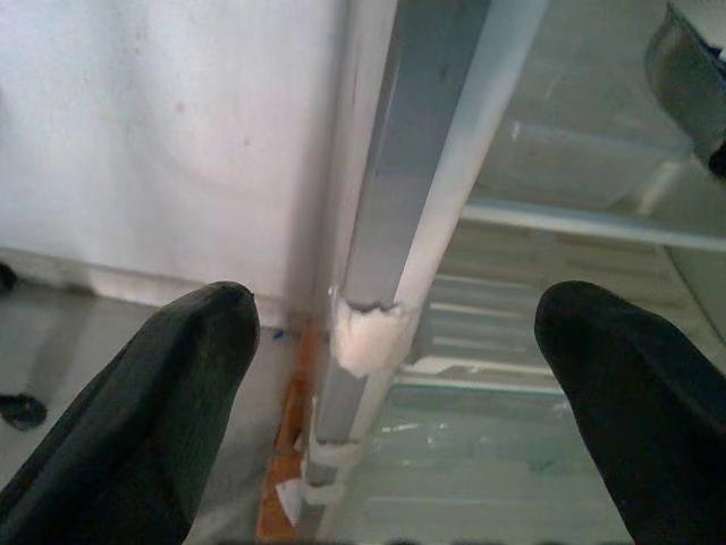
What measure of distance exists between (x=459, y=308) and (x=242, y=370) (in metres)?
0.314

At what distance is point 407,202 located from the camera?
131 millimetres

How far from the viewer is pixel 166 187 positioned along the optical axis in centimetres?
68.0

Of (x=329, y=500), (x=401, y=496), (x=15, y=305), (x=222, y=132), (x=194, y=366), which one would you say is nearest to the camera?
(x=194, y=366)

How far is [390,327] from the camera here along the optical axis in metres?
0.169

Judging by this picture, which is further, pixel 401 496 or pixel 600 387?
pixel 401 496

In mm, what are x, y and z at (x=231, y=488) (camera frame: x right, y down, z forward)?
(-209, 339, 717)

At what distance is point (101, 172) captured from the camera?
666 millimetres

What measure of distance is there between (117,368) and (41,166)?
76.3 cm

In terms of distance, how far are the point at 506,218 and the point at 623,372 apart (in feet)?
0.609

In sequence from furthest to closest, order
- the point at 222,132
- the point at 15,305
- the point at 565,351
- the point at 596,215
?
the point at 15,305
the point at 222,132
the point at 596,215
the point at 565,351

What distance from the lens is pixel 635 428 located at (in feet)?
0.230

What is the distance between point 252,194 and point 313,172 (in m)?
0.104

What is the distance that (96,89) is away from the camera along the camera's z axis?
0.574 metres

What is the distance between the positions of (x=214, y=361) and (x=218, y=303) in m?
0.011

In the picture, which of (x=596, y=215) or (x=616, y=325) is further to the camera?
(x=596, y=215)

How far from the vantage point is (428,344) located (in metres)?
0.361

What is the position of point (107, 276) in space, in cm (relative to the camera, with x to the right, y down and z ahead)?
(-47.6, 0.9, 84.5)

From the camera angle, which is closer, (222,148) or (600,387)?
(600,387)

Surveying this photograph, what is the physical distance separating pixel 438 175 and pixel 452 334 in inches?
10.43

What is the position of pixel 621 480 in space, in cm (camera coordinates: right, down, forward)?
(4.2, 3.4, 7.5)

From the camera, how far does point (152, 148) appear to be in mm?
630

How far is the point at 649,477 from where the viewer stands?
2.66 inches
